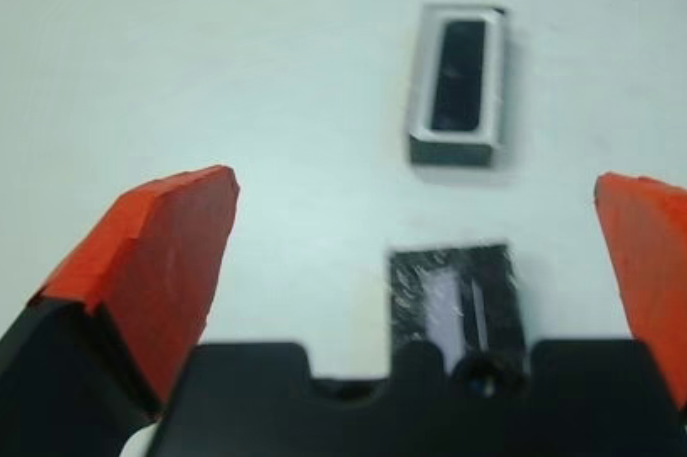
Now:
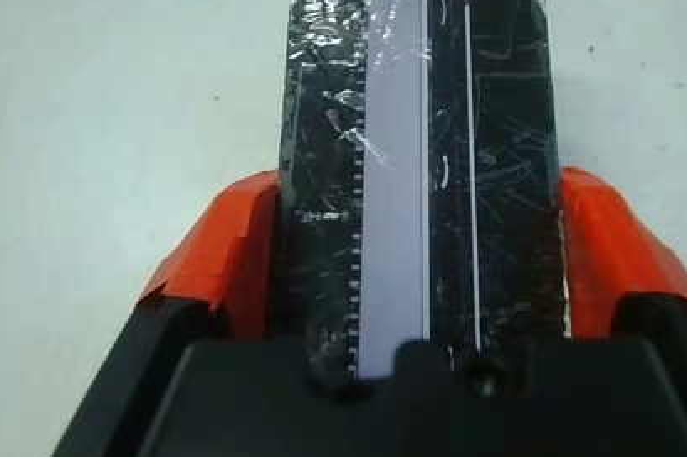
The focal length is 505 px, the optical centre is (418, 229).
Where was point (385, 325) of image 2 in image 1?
[500, 170]
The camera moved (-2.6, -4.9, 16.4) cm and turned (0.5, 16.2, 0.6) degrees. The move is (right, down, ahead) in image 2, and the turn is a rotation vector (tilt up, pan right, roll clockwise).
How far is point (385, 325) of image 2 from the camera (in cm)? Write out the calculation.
Same point in image 1: (500, 170)
Lens distortion: small
Corrected for the turn = (500, 170) rotated by (-0.5, -16.2, -0.6) degrees = (356, 175)
Disparity in y = 175 - 325 = -150 px
Pixels from centre = 175 - 229 = -54 px
Depth = (focal length × move down - pixels from centre × move ahead) / disparity = (505 × (-4.9) - (-54) × 16.4) / (-150) = (-2474.5 - (-885.6)) / (-150) = -1588.9 / (-150) = 10.6 cm
